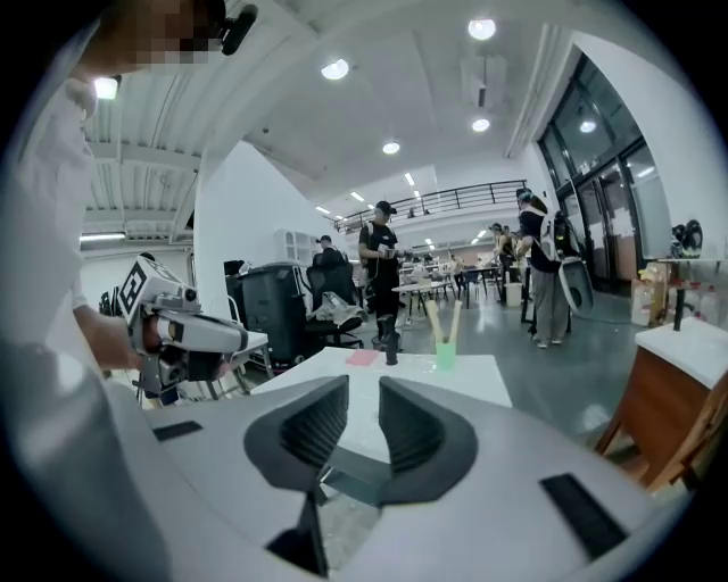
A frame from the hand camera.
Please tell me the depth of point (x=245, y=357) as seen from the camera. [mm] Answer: roughly 997 millimeters
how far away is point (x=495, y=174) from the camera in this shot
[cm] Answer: roughly 440.0 centimeters
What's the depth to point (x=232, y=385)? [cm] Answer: roughly 129.8 centimeters
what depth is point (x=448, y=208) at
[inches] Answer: roughly 216.1 inches
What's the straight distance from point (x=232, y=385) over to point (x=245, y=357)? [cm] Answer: roughly 73.0 centimeters
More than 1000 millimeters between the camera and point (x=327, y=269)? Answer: yes
